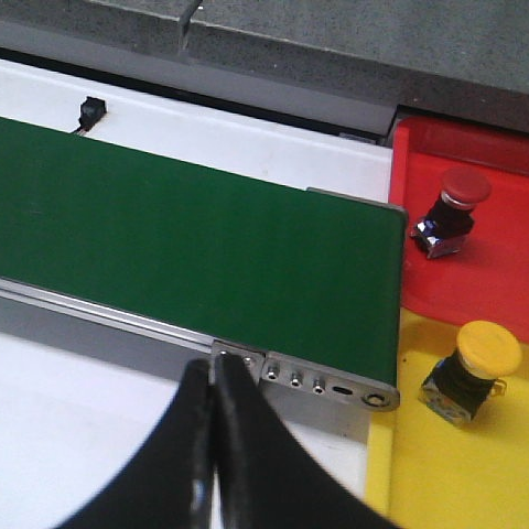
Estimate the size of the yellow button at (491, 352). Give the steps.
True size ≈ 3.5 cm
Opposite edges: (476, 321), (502, 374)
Apparent size = √((502 − 476)² + (374 − 321)²) = 59 px
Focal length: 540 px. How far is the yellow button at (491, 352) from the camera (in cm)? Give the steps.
Depth = focal length × true size ÷ apparent size = 540 × 3.5 ÷ 59 = 32.0 cm
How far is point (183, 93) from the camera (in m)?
0.604
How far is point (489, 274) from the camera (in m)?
0.469
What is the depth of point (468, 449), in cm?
36.8
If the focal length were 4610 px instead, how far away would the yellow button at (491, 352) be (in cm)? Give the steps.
Depth = focal length × true size ÷ apparent size = 4610 × 3.5 ÷ 59 = 273.5 cm
